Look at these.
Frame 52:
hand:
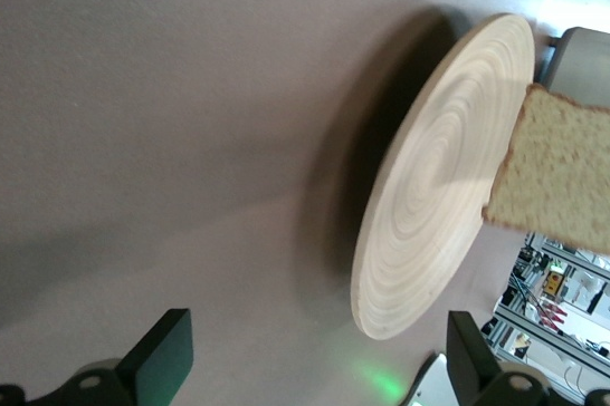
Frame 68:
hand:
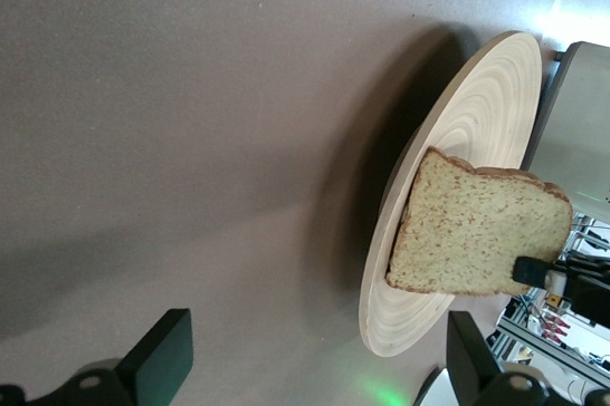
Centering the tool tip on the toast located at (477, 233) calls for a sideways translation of 11cm to the right.
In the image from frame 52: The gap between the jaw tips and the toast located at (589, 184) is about 22cm.
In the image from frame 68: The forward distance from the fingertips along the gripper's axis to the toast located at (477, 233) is 16cm.
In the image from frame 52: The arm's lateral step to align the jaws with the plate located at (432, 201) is 10cm to the right.
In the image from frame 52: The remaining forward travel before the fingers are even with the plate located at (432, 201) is 27cm.
